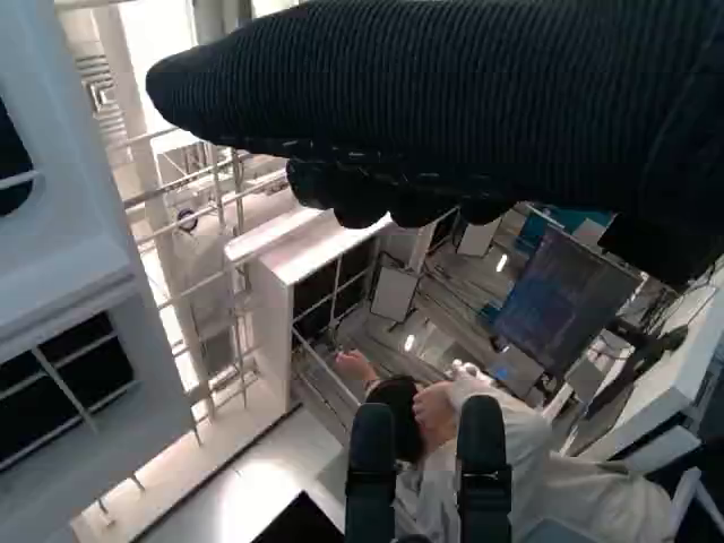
From the camera's viewpoint, the closer of the surface at (523, 455) and the surface at (467, 61) is the surface at (467, 61).
Measured in 3D, the distance from the surface at (467, 61) to the surface at (523, 455) is 940 millimeters.
